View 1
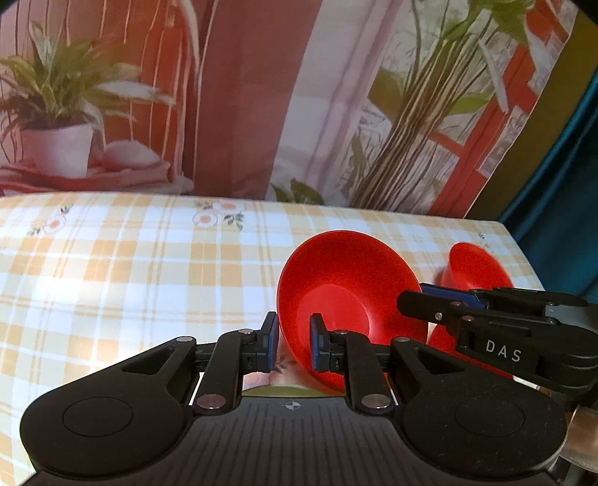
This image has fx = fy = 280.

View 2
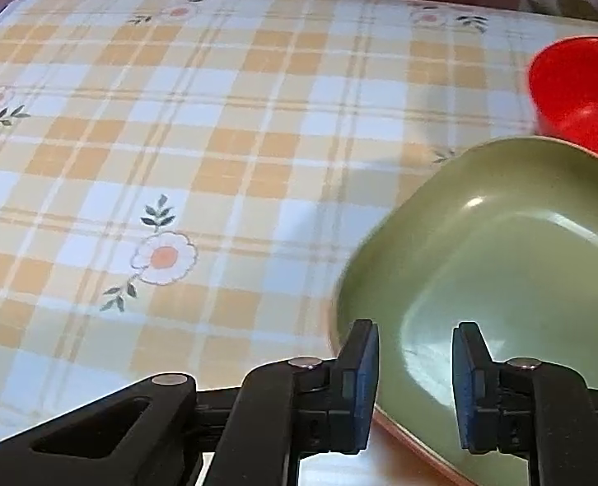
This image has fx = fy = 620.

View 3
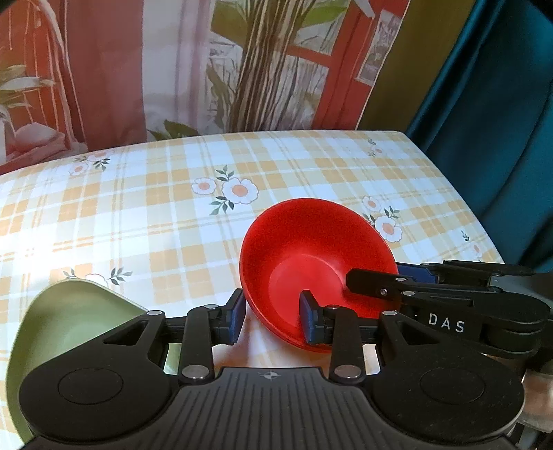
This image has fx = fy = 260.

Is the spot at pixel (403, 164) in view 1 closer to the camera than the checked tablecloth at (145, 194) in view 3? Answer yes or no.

no

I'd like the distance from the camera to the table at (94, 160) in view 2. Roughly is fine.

34 centimeters

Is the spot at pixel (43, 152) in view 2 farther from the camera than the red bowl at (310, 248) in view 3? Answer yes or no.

yes

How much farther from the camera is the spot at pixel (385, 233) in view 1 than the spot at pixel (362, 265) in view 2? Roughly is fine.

11 centimeters

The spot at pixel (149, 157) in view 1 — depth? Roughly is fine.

35 centimeters

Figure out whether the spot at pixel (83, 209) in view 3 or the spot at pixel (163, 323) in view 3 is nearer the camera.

the spot at pixel (163, 323) in view 3

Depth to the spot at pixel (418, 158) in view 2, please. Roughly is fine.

33 centimeters

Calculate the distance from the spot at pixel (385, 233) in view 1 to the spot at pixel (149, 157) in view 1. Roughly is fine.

35 centimeters

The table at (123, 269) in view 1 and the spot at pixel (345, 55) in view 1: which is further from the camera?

the spot at pixel (345, 55) in view 1

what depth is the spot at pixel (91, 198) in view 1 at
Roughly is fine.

28 centimeters

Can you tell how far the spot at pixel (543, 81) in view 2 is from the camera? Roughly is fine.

30 centimeters

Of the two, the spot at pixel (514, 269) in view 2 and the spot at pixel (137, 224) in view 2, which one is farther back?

the spot at pixel (137, 224) in view 2

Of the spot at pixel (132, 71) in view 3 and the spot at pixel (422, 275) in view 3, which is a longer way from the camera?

the spot at pixel (132, 71) in view 3

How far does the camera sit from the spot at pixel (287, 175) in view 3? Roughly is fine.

31 centimeters

